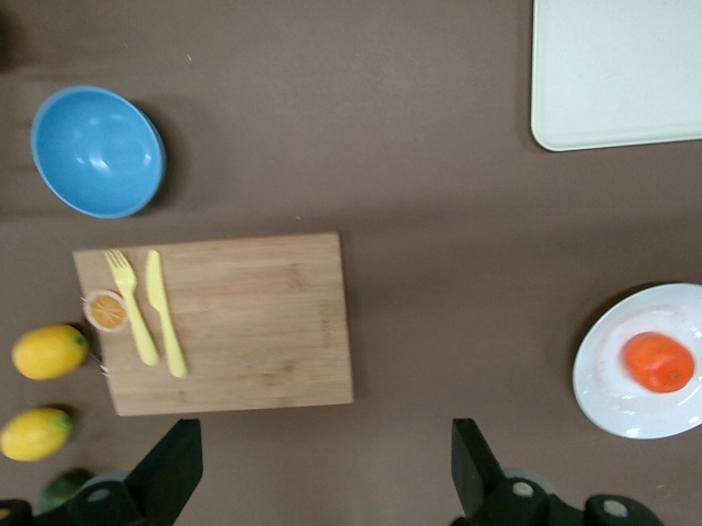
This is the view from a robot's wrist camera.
- How far is the fingertip position from the cutting board located at (257, 301)?
- 39.2 centimetres
